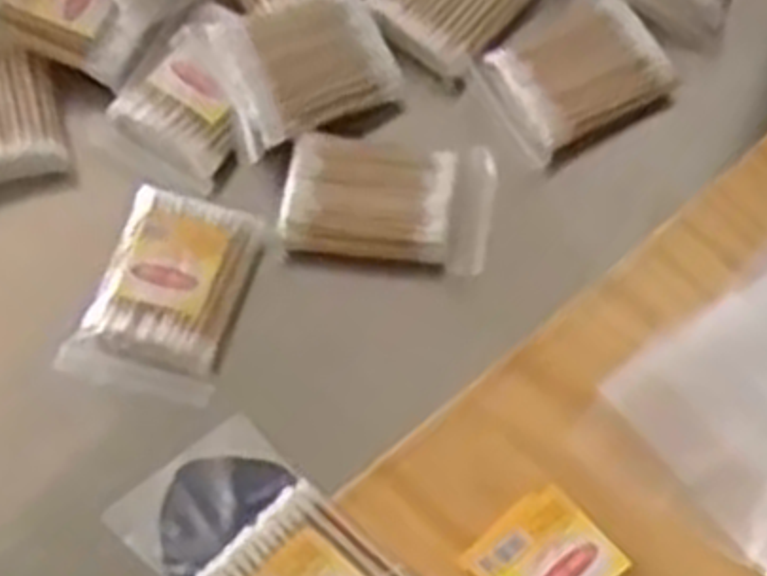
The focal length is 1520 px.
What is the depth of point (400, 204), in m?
0.663
